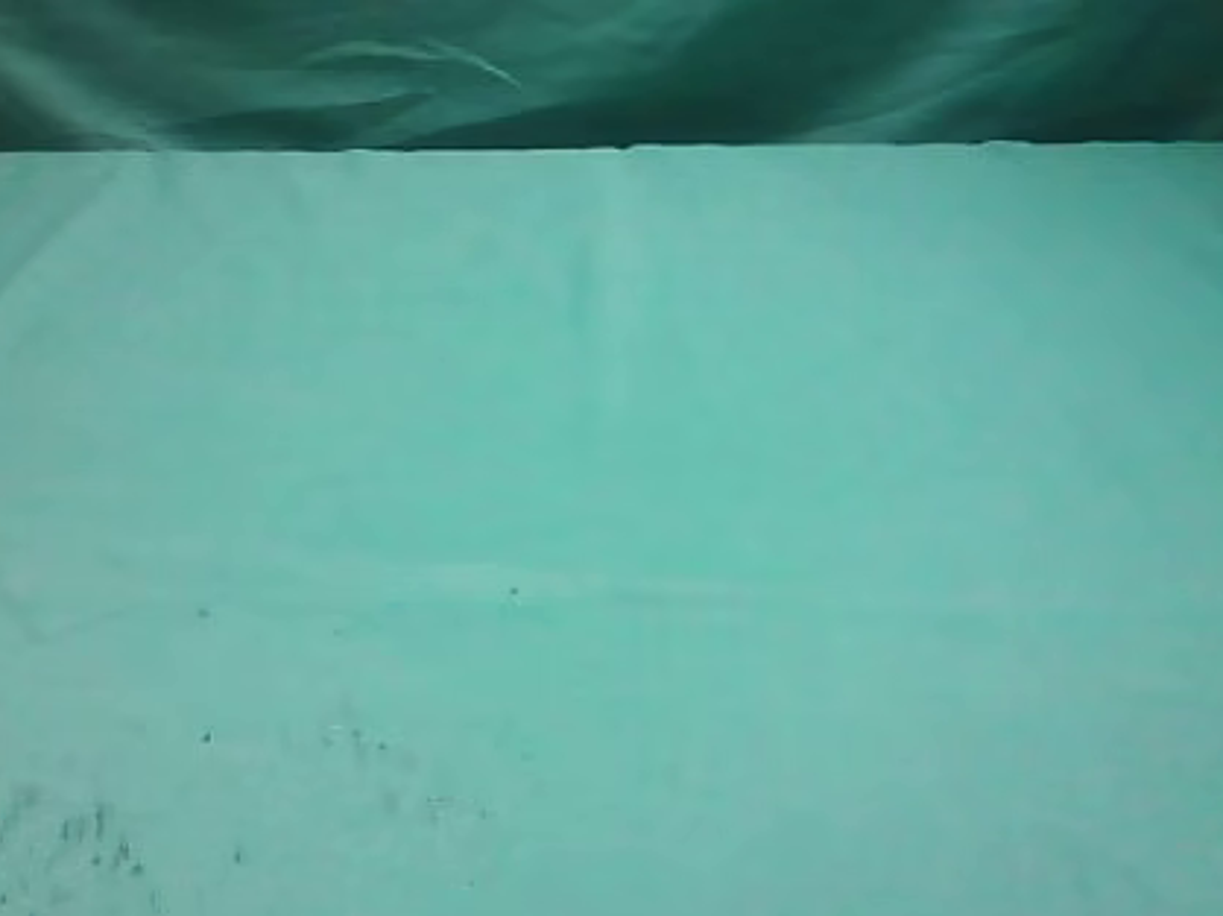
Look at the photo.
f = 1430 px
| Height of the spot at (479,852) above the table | 0.0 centimeters |
